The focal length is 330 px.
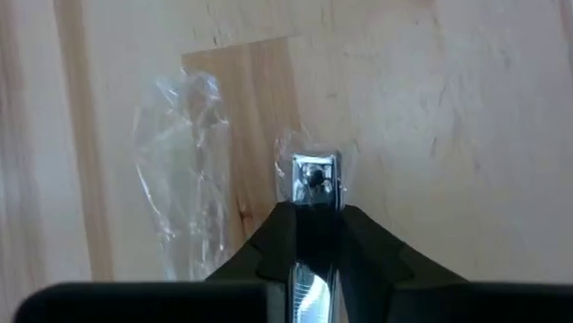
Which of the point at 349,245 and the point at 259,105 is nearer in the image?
the point at 349,245

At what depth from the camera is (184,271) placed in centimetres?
11.3

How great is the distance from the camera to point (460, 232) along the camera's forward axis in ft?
0.356

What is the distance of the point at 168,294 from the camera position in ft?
0.114

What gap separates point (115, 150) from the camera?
0.114m

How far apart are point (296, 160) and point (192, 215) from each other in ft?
0.136

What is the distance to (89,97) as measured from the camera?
0.376 feet

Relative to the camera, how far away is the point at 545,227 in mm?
107

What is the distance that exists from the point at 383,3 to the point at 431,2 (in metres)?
0.016

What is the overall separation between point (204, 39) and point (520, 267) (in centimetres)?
13.2

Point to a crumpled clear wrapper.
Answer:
(181,169)

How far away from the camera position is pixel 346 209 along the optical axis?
3.91 inches

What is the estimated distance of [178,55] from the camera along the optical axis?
0.113m

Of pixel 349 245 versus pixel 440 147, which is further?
pixel 440 147

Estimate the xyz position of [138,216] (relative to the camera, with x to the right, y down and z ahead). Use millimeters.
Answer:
(-52, 19, 114)

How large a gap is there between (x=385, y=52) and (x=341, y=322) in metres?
0.091

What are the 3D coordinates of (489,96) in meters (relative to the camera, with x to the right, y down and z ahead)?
(0.068, -0.022, 0.108)
